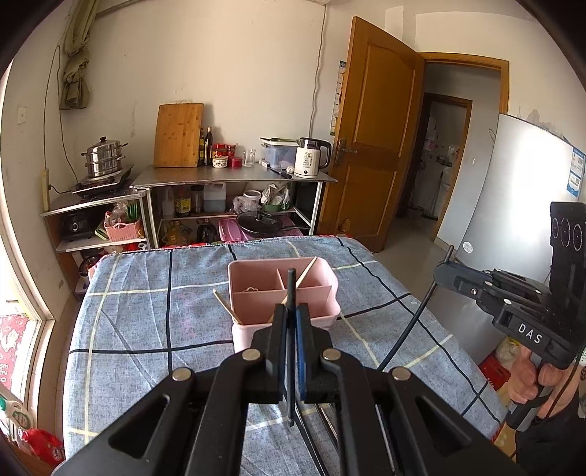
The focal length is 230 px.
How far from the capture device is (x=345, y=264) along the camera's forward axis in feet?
1.938

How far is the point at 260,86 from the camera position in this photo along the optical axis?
123.4 cm

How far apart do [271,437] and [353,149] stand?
1.561 m

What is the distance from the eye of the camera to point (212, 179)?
1085mm

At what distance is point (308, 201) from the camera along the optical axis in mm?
1553

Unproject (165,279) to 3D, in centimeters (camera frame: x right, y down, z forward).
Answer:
(-27.5, 6.1, 44.5)

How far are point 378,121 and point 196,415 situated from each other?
5.657ft

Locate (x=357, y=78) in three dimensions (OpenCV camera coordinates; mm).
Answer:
(435, -1115, 1088)

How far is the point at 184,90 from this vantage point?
1.063 metres

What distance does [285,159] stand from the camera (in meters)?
1.387

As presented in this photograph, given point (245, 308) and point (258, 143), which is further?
point (258, 143)

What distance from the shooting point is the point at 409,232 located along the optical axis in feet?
8.883

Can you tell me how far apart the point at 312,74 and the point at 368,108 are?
19.88 inches

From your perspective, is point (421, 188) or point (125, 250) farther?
point (421, 188)

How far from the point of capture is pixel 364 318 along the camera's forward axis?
43.2 cm

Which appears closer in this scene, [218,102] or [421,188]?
[218,102]

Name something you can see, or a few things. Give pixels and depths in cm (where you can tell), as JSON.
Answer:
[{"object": "wooden door", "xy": [374, 147], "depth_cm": 142.3}, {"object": "black chopstick", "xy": [291, 289]}, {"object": "fridge", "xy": [513, 190]}, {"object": "blue checked tablecloth", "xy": [147, 319], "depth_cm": 34.4}, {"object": "pink divided organizer box", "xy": [253, 278], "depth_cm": 33.1}, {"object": "kettle", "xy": [311, 157], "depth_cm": 121.0}]

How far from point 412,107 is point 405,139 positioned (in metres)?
0.295
